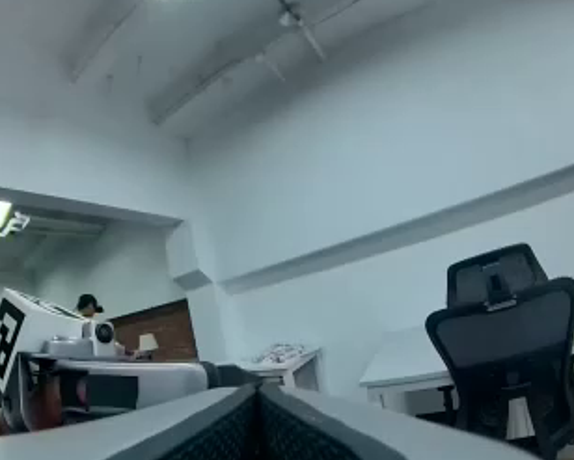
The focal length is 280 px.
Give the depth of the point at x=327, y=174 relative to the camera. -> The z-distance from the camera to the point at x=327, y=174 is 84.0 inches.
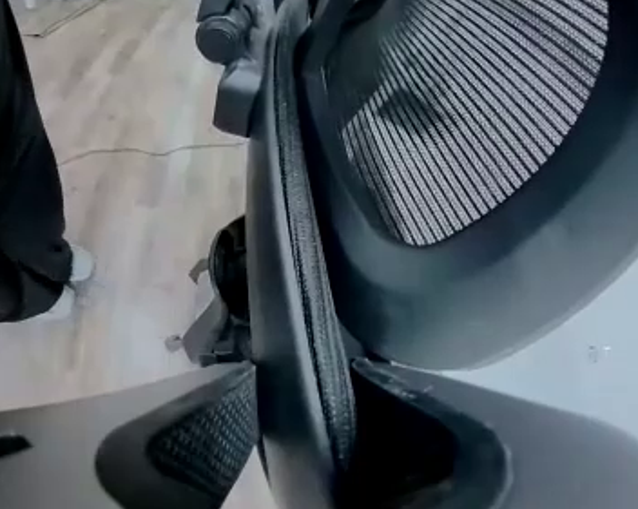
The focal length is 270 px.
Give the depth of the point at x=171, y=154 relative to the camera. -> The z-distance from the camera to the point at x=171, y=154 is 44.0 inches.
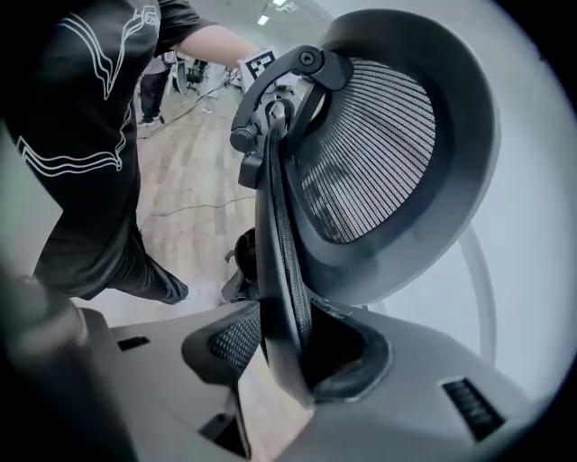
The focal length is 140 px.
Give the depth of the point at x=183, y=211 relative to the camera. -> The z-distance from the camera to the point at x=183, y=211 is 37.5 inches.
